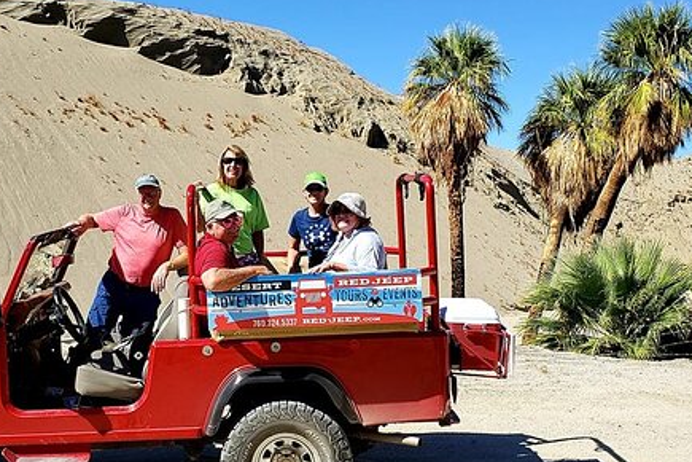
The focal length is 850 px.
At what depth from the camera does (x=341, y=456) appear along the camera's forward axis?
519 cm

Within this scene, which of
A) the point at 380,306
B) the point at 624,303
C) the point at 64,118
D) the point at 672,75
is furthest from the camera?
the point at 64,118

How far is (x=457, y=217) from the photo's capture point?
2157cm

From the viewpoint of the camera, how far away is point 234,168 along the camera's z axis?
6381 mm

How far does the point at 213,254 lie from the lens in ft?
16.8

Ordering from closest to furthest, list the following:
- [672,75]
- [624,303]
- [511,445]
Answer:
1. [511,445]
2. [624,303]
3. [672,75]

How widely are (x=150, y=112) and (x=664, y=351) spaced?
87.3ft

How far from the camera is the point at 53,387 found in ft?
18.6

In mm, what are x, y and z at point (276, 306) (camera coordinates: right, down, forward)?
(-418, 450, 5054)

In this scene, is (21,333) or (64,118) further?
(64,118)

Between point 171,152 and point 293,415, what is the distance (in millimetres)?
28053

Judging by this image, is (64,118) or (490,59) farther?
(64,118)

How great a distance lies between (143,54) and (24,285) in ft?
118

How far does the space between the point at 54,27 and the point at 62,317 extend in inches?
1438

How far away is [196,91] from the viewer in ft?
126

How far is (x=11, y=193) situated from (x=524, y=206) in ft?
94.8

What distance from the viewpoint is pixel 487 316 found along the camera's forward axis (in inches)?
232

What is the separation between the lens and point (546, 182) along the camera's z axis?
74.8 feet

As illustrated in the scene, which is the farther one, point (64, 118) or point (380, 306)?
point (64, 118)

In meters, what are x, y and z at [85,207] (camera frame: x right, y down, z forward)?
(-8.27, -0.74, 26.52)

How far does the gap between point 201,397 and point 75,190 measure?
23362mm

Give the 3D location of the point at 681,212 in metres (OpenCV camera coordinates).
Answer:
(23.26, -1.26, 61.36)

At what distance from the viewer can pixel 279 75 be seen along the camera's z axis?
43786 mm
